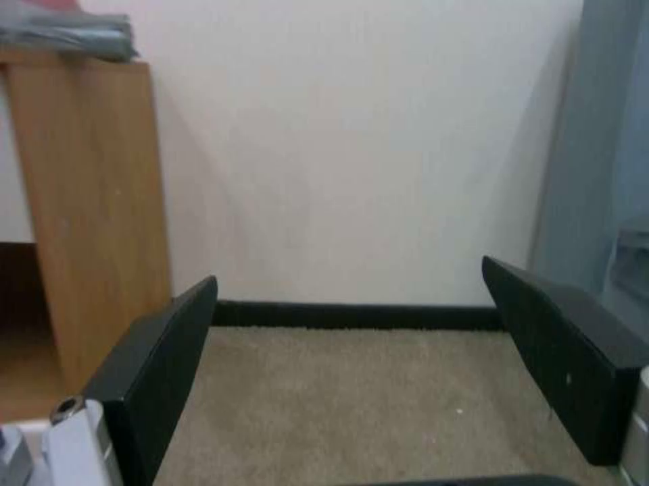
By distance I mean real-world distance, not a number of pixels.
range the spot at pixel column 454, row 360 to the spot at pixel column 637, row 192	0.408 m
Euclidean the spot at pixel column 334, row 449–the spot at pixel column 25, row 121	0.542 m
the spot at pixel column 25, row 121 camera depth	0.361 m
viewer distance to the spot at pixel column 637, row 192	0.556 m
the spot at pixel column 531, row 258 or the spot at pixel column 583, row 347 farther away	the spot at pixel column 531, row 258
